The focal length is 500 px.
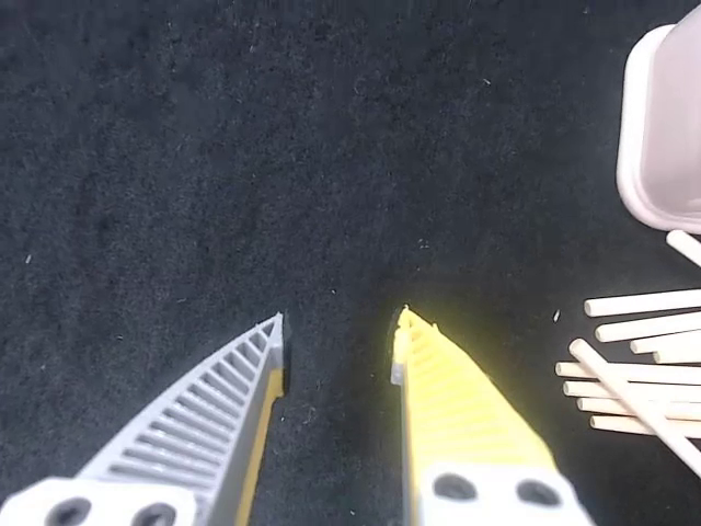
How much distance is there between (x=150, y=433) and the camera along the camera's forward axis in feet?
0.27

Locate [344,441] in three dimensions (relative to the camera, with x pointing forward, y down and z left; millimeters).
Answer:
(164, 61, -2)

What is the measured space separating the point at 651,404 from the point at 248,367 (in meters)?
0.14

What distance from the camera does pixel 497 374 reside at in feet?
0.55

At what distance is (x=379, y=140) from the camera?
0.17m

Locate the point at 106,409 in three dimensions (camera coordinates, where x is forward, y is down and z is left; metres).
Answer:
(0.165, 0.050, 0.076)

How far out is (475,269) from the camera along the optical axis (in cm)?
17.0

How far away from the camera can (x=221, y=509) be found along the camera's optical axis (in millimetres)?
75

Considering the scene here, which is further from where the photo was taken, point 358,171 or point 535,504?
point 358,171

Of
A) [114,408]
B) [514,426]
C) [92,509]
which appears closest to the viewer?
[92,509]

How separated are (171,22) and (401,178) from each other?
0.327ft

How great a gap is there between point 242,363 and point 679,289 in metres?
0.15

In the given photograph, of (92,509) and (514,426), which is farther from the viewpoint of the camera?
(514,426)

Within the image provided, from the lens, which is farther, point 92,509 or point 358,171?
point 358,171

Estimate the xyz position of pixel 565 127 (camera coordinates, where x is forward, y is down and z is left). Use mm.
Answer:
(175, -45, -80)

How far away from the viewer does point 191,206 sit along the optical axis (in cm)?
17.2

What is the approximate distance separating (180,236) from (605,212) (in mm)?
146

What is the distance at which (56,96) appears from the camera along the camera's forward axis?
0.18m

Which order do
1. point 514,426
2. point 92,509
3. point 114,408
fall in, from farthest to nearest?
point 114,408
point 514,426
point 92,509

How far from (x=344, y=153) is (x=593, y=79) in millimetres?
92

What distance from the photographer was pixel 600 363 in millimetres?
165

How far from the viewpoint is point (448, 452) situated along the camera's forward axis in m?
0.09
